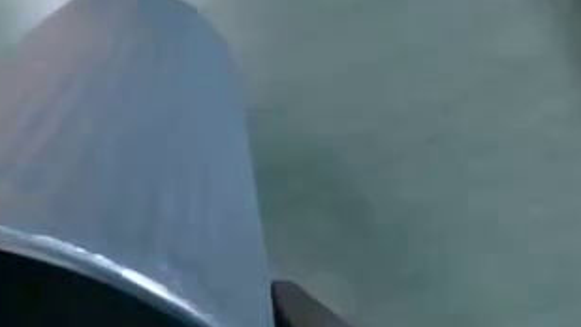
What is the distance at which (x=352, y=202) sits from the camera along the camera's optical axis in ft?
0.814

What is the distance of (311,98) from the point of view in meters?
0.254

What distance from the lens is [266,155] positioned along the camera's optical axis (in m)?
0.252

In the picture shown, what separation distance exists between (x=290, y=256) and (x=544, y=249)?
0.095 meters

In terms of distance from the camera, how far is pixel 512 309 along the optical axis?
24.1 centimetres

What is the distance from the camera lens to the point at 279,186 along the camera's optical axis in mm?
250

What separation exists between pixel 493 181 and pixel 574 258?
4.0 cm

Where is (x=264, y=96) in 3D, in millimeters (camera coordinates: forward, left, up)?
(255, 12, 27)

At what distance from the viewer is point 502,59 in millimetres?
251

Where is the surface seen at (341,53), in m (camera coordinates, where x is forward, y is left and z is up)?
(0.255, -0.019, 0.044)

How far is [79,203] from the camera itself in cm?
6.9

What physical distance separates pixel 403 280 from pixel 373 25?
102mm

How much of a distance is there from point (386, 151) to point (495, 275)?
2.45 inches

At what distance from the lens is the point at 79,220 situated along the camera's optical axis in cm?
6.6

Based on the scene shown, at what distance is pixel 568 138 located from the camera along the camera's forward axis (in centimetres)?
24.7

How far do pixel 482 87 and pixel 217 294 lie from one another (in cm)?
20.1

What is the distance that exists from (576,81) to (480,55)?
0.036 m

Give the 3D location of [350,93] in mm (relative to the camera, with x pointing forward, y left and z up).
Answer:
(253, -23, 28)
